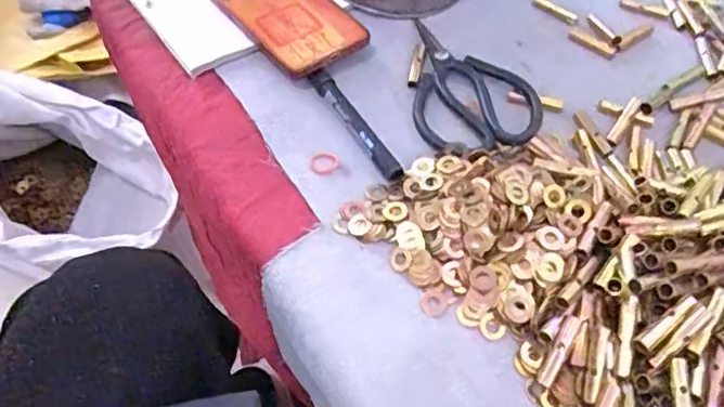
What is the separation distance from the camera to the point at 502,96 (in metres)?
0.476

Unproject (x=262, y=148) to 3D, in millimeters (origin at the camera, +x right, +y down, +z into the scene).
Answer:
(-73, -40, 450)

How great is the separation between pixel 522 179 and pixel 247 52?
23.6 centimetres

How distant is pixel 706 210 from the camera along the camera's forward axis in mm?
404

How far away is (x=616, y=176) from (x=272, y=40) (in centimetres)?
27.5

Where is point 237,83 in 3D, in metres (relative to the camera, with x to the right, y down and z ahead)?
(-0.098, -0.094, 0.483)

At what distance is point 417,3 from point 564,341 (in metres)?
0.312

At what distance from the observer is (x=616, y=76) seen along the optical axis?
0.493 meters

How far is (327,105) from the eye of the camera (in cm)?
46.0

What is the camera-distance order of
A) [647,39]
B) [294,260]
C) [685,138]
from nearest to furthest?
1. [294,260]
2. [685,138]
3. [647,39]

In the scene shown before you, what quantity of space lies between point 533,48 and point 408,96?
0.402 ft

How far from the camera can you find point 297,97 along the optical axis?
471 mm

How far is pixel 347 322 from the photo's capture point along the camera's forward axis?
15.25 inches

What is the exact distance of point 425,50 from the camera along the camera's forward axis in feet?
1.638

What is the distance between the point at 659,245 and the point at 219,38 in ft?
1.145

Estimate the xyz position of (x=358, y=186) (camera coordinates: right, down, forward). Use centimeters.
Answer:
(-0.3, -1.2, 43.3)

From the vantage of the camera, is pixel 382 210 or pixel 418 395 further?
pixel 382 210

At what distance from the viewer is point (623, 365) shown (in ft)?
1.122

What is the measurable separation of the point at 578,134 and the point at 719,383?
7.72 inches

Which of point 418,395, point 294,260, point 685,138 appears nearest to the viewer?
point 418,395

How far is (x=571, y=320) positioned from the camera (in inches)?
14.13

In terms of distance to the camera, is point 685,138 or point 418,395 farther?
point 685,138

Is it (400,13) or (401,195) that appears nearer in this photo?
(401,195)
